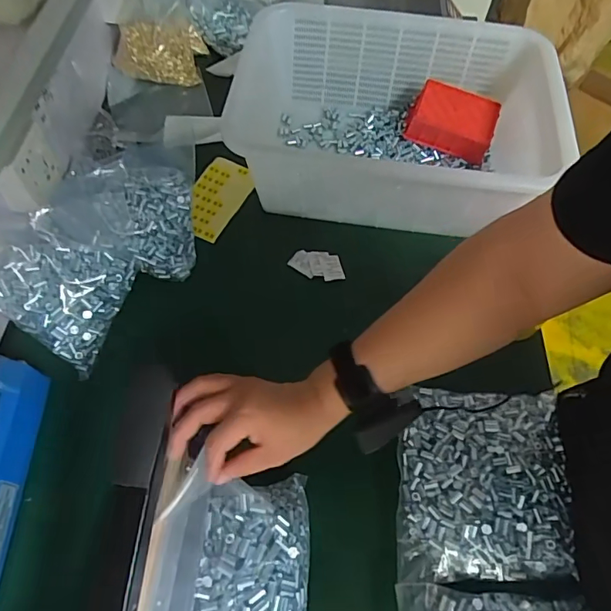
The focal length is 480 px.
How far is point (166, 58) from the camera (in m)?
0.890
